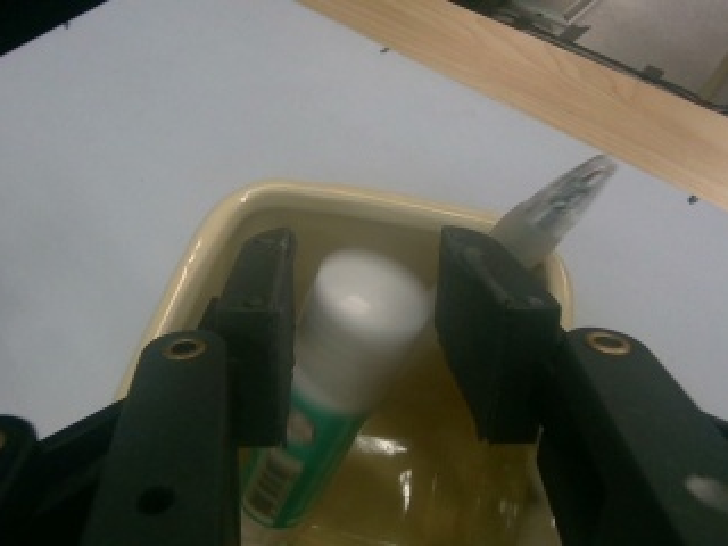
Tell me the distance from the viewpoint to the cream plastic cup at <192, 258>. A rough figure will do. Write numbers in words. One hundred six millimetres.
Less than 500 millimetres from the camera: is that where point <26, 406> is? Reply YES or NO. YES.
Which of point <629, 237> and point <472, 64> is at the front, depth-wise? Point <629, 237>.
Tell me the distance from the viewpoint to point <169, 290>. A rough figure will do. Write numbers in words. One hundred two millimetres.
